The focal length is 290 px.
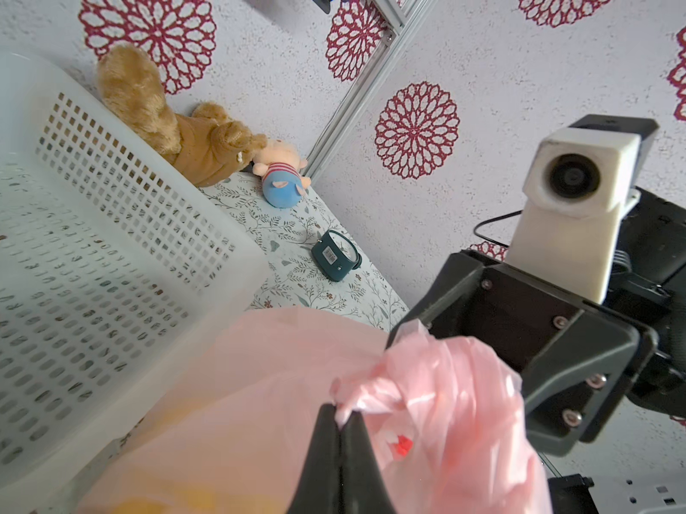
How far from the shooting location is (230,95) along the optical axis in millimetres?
525

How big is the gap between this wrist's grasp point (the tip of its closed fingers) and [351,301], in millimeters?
456

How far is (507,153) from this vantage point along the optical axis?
0.592 meters

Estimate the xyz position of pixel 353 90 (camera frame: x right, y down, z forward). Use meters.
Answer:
(0.026, -0.399, 0.730)

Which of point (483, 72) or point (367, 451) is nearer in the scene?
point (367, 451)

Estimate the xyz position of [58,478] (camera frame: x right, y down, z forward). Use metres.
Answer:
(-0.137, 0.100, 0.140)

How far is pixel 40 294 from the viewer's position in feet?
0.864

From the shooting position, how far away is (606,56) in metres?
0.488

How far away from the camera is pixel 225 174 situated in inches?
19.47

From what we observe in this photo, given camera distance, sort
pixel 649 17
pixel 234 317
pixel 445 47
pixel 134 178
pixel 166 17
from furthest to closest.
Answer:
1. pixel 445 47
2. pixel 649 17
3. pixel 166 17
4. pixel 134 178
5. pixel 234 317

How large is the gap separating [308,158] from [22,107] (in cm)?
57.0

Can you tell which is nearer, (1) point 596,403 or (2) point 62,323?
(1) point 596,403

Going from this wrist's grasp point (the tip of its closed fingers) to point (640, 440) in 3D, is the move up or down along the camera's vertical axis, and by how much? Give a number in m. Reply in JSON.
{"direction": "down", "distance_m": 0.275}

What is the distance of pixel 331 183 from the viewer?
2.805ft

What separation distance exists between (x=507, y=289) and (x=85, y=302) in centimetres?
36.0

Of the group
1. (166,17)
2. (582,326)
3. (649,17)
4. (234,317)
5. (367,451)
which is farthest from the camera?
(649,17)

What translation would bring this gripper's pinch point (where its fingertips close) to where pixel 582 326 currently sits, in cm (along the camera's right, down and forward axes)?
(10.2, -2.2, 2.7)

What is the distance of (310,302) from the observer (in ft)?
1.563

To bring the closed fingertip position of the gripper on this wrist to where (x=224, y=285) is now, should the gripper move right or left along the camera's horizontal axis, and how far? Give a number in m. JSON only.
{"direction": "left", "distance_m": 0.137}

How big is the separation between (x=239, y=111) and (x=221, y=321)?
462mm

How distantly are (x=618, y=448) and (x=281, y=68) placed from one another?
3.135ft

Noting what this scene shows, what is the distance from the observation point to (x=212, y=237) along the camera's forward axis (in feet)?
1.058

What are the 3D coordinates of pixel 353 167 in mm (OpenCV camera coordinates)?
(29, -235, 803)

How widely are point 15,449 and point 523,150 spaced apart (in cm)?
77.2

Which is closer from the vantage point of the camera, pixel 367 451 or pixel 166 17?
pixel 367 451

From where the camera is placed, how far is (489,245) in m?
0.635

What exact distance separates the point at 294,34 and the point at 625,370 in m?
0.620
